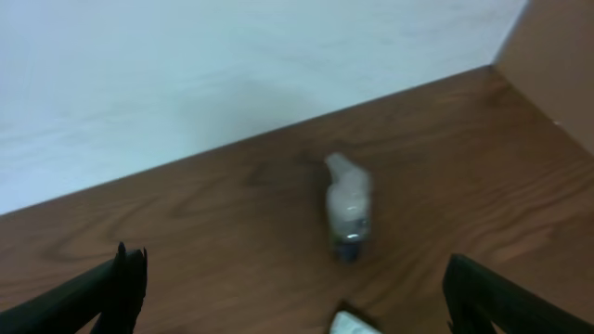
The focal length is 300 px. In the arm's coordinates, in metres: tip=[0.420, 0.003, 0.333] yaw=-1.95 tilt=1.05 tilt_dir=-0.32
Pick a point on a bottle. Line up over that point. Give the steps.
Bottle: at (349, 190)
Where the gripper would land: below the image
Error right in the image ~ 0.041 m
Error up in the image ~ 0.138 m
Image right, in the arm's axes = (cos(yaw), sin(yaw)) = (cos(-1.95), sin(-1.95)) = (-0.370, -0.929)
Image up, in the arm's axes = (-sin(yaw), cos(yaw)) = (0.929, -0.370)
Move = error right * image right + error up * image up = 0.041 * (-0.370, -0.929) + 0.138 * (0.929, -0.370) = (0.113, -0.089) m
New position = tip + move = (0.420, 0.003) + (0.113, -0.089) = (0.533, -0.086) m
Distance to move = sqrt(0.113**2 + (-0.089)**2) = 0.144 m
Lined up to begin with (within 0.02 m)? 0.144 >= 0.02, so no
